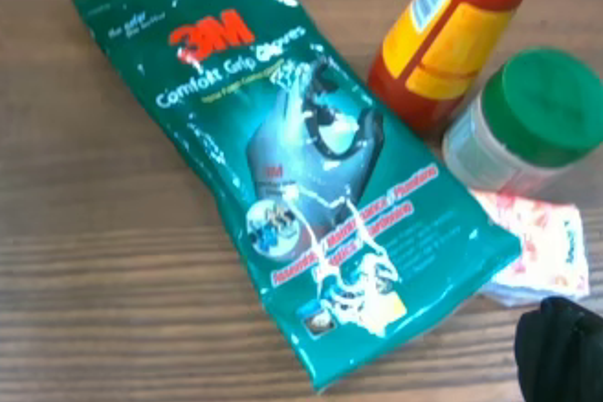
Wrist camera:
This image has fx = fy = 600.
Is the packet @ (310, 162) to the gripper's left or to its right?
right
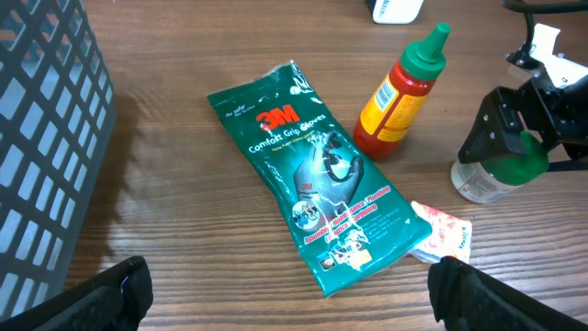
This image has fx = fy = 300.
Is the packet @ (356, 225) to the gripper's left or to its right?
right
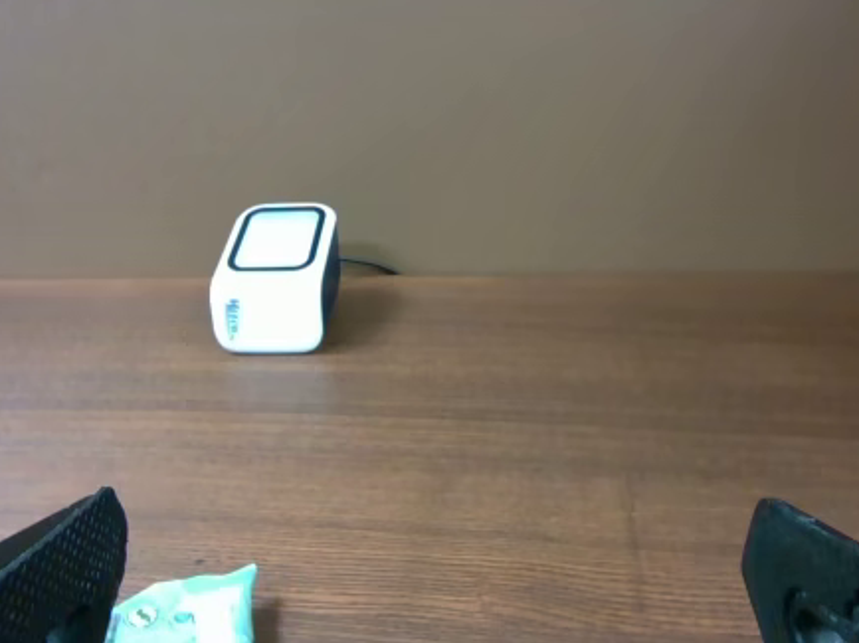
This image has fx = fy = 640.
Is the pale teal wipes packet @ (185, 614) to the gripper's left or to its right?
left
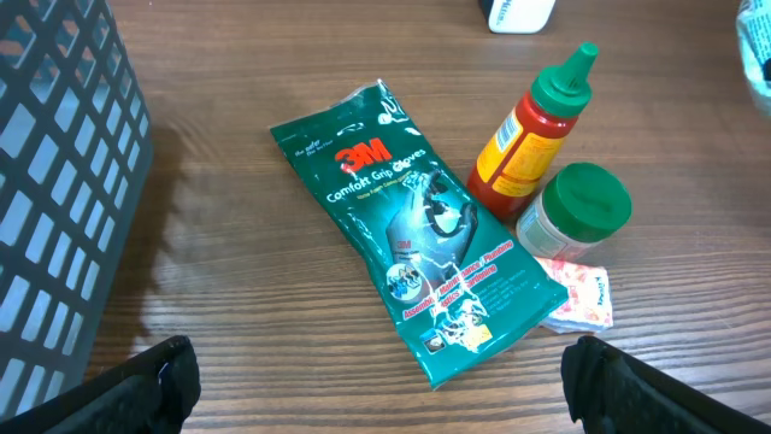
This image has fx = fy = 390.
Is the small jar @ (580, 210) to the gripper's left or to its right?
right
